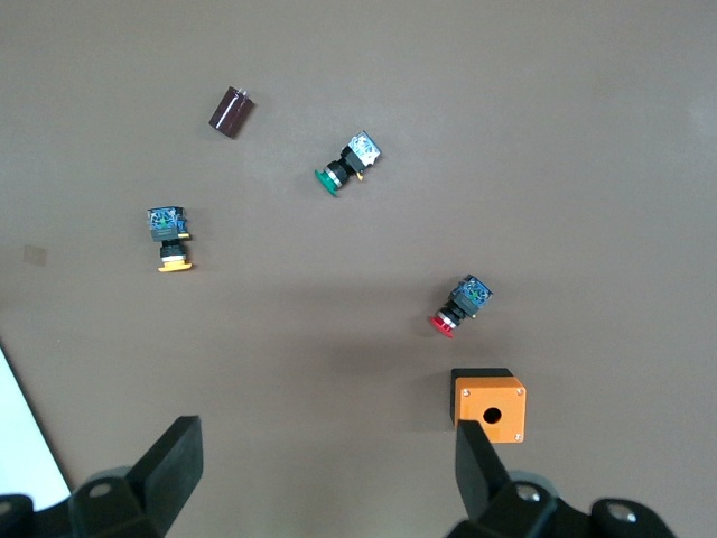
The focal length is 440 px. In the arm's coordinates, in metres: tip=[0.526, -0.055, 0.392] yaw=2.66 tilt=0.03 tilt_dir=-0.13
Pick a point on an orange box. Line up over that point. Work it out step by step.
Orange box: at (489, 397)
Going straight down, the gripper lands at: (358, 278)
Gap right in the image ≈ 0.154 m
Gap up in the image ≈ -0.135 m
Image right, in the arm's axes = (cos(yaw), sin(yaw)) = (cos(2.66), sin(2.66)) = (-0.886, 0.463)
Image up, in the arm's axes = (-sin(yaw), cos(yaw)) = (-0.463, -0.886)
Move = gap right * image right + gap up * image up = 0.154 * (-0.886, 0.463) + (-0.135) * (-0.463, -0.886) = (-0.074, 0.191) m
New position = tip + move = (0.526, -0.055) + (-0.074, 0.191) = (0.452, 0.136) m
Distance to move = sqrt((-0.074)^2 + 0.191^2) = 0.205 m
Lined up before the move (within 0.02 m)? 0.205 >= 0.02, so no
